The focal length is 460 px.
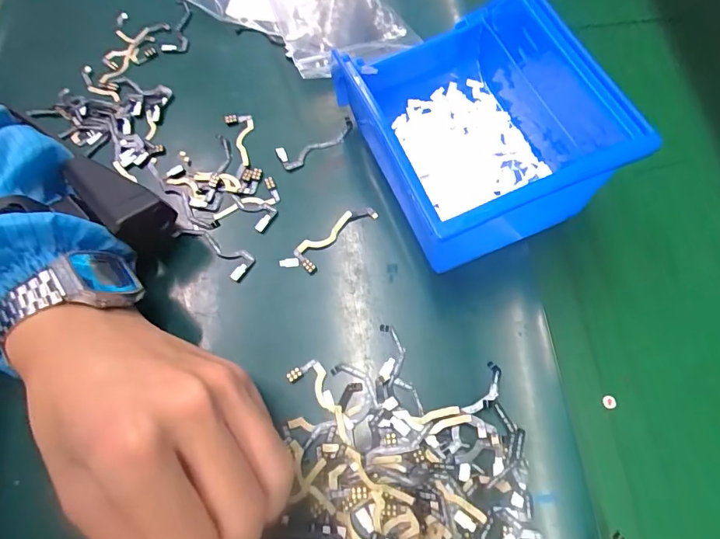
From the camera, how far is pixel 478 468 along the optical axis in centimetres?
22.0

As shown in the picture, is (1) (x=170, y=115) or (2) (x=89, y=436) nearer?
(2) (x=89, y=436)

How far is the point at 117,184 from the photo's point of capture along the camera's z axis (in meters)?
0.259

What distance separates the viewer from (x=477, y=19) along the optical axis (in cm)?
27.4

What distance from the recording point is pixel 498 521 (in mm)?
211

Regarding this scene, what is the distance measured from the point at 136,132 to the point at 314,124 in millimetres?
120

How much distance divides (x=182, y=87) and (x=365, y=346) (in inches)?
9.08

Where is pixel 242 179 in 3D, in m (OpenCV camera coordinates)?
(-0.074, -0.057, 0.292)

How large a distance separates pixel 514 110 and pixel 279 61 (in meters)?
0.169

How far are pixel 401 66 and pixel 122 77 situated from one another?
20.1cm

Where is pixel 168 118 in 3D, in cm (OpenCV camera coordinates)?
(-13.2, -10.4, 31.9)

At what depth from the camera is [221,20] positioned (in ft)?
1.126

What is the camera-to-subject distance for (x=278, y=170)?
0.293m

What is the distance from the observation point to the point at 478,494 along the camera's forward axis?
0.711 ft

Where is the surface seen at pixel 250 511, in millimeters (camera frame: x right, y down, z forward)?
(-41, 91, 175)

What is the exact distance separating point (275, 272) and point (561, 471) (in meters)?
0.180

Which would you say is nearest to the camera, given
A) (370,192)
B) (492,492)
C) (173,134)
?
(492,492)

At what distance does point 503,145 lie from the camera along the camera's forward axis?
0.281m

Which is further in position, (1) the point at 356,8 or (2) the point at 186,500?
(1) the point at 356,8

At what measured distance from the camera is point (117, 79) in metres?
0.330

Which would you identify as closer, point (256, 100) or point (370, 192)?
point (370, 192)

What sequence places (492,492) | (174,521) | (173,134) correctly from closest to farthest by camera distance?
(174,521)
(492,492)
(173,134)

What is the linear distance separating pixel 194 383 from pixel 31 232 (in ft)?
0.380
